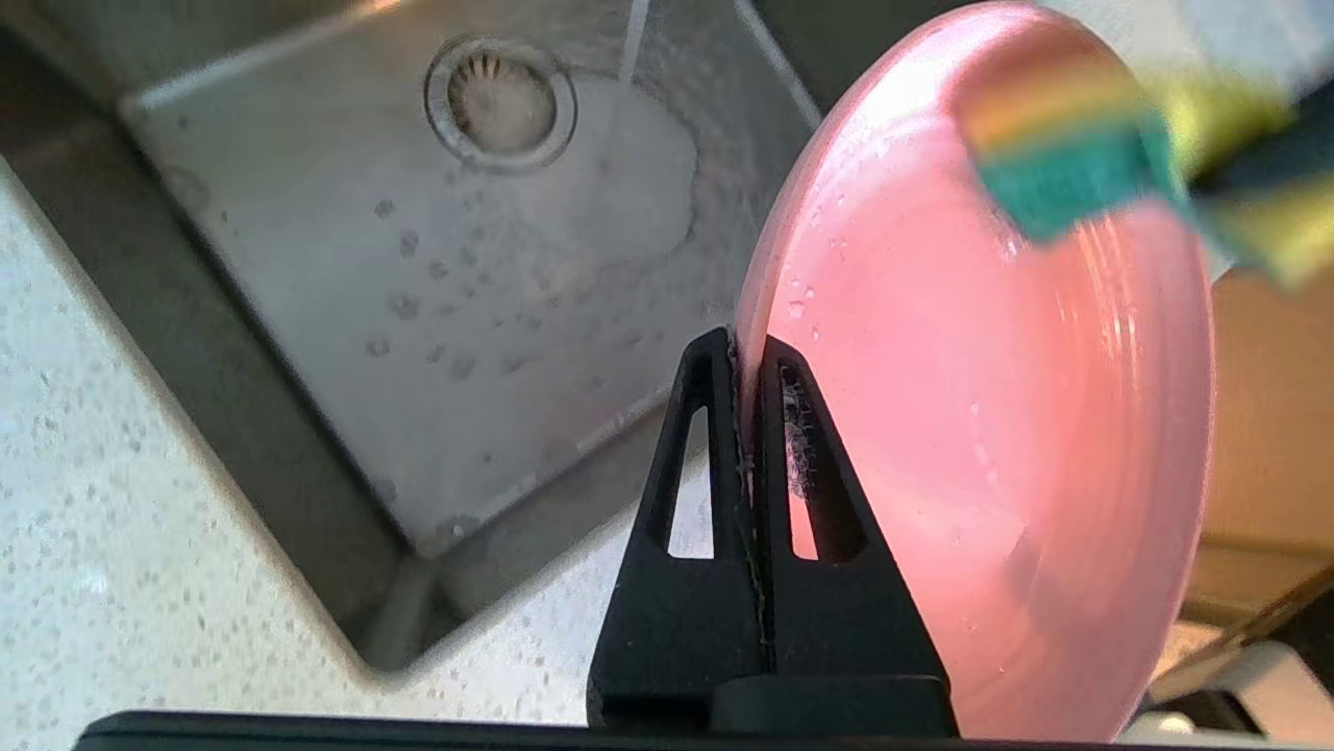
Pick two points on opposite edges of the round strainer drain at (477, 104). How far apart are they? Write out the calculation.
Real size ≈ 11.2 cm
Endpoints: (425, 104), (574, 104)
Size in the image = 574 - 425 = 149 px
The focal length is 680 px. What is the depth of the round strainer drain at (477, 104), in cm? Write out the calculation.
Depth = focal length * real size / size in the image = 680 * 11.2 / 149 = 51.1 cm
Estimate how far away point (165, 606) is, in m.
0.252
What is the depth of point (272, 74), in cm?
47.0
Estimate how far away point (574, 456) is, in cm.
50.5
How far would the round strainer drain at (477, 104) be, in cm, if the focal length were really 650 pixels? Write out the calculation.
Depth = focal length * real size / size in the image = 650 * 11.2 / 149 = 48.9 cm
